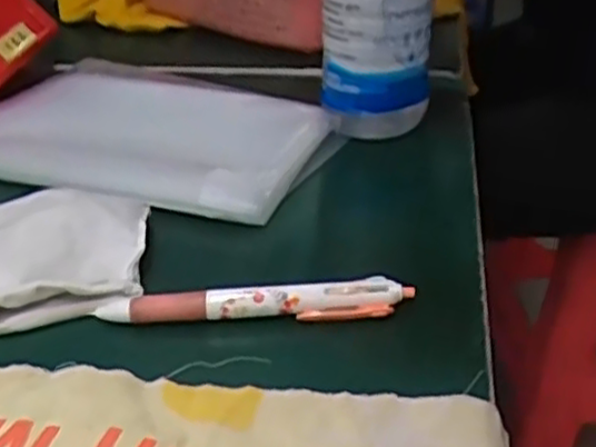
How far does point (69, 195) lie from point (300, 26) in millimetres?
280

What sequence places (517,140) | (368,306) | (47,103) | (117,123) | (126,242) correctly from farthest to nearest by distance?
(517,140) > (47,103) > (117,123) > (126,242) > (368,306)

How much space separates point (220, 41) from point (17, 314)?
16.88 inches

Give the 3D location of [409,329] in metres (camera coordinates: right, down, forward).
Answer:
(0.050, 0.048, 0.352)

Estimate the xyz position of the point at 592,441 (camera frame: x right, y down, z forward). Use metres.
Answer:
(0.438, 0.326, 1.181)

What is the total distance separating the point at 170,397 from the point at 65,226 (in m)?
0.123

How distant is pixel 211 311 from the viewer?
1.153 feet

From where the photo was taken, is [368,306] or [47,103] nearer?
[368,306]

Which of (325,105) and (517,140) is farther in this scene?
(517,140)

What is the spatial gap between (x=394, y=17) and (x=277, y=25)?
193 millimetres

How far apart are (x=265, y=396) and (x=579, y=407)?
925mm

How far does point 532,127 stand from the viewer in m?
0.858

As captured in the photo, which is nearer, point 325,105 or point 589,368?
point 325,105

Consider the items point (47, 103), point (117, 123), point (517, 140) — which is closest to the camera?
point (117, 123)

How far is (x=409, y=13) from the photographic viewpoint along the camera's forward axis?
0.466 meters

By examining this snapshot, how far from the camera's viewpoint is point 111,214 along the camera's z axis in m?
0.397

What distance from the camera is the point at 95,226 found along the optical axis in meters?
0.390

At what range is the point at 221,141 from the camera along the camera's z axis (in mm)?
446

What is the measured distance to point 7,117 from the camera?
50.3 cm

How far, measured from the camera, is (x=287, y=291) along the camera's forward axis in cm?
34.9

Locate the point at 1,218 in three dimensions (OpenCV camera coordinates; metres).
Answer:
(-0.157, -0.003, 0.406)

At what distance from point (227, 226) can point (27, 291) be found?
114 mm

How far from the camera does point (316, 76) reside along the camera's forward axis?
58.8 cm
